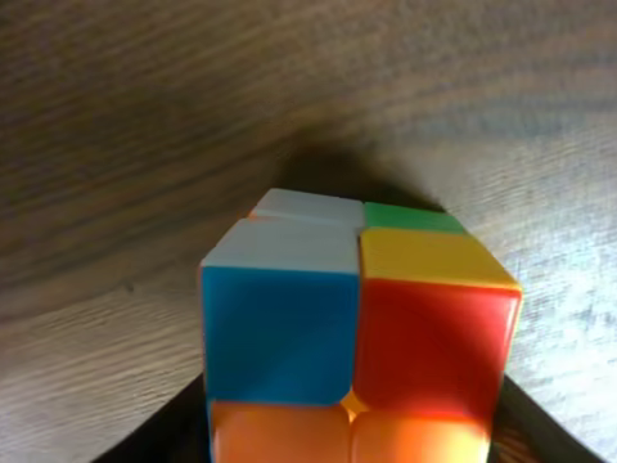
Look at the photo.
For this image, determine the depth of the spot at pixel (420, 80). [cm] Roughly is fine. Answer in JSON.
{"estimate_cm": 10}
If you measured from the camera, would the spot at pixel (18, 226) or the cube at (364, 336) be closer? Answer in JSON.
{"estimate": "cube at (364, 336)"}
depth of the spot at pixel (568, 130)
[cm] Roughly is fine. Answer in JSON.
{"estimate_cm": 10}
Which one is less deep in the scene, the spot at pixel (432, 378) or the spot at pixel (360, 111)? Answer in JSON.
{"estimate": "spot at pixel (432, 378)"}
